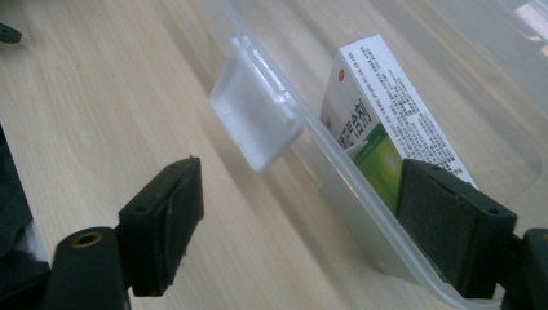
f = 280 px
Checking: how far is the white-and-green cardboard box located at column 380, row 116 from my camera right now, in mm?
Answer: 148 mm.
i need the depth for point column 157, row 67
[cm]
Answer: 27.1 cm.
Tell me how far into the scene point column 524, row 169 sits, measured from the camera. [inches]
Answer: 9.3 in.
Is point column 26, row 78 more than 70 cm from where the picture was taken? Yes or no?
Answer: No.
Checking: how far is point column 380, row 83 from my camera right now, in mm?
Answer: 152 mm.
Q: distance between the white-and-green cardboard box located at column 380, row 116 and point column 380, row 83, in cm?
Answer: 1.9 cm.
